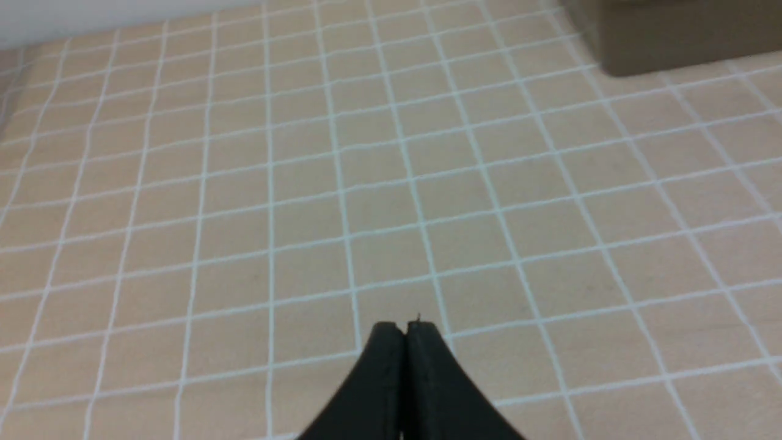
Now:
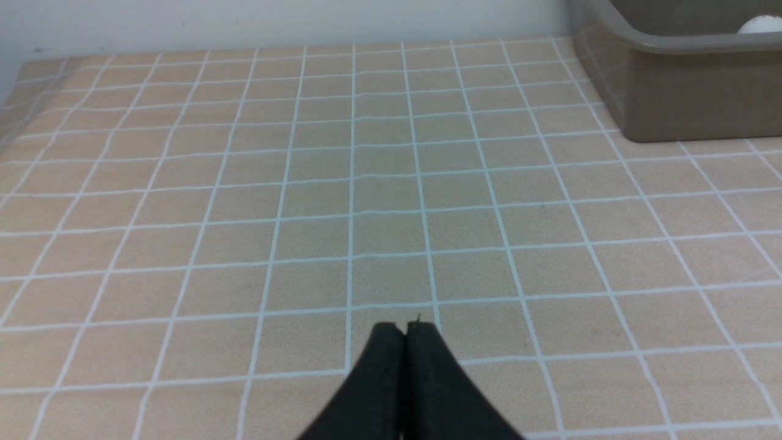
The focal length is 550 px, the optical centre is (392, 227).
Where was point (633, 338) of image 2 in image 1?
[626, 291]
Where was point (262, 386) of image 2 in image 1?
[283, 374]
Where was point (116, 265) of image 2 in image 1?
[125, 269]
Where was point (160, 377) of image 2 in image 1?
[188, 375]
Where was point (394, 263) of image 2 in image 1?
[391, 238]
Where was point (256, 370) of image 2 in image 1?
[275, 359]
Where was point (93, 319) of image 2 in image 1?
[115, 325]
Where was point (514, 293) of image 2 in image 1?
[509, 257]
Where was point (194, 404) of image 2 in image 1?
[222, 401]
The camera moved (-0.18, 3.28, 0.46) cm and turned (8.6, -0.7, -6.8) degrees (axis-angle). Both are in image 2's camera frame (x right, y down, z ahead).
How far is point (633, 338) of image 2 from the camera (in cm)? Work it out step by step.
Match in image 1: (626, 291)
Lens distortion: small
Without the rotation = (626, 291) rotated by (-8.6, 0.7, 6.8) degrees = (627, 406)
Disparity in y = 406 - 338 = 68 px
Pixels from centre = 406 - 227 = 179 px
Depth = (focal length * move down - pixels from centre * move ahead) / disparity = (550 * 3.28 - 179 * 0.46) / 68 = (1804 - 82.34) / 68 = 1721.66 / 68 = 25.3 cm
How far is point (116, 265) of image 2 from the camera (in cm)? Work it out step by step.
Match in image 1: (125, 269)
Lens distortion: small
Without the rotation = (125, 269) rotated by (-8.6, 0.7, 6.8) degrees = (120, 321)
Disparity in y = 321 - 265 = 56 px
Pixels from centre = 321 - 227 = 94 px
Depth = (focal length * move down - pixels from centre * move ahead) / disparity = (550 * 3.28 - 94 * 0.46) / 56 = (1804 - 43.24) / 56 = 1760.76 / 56 = 31.4 cm
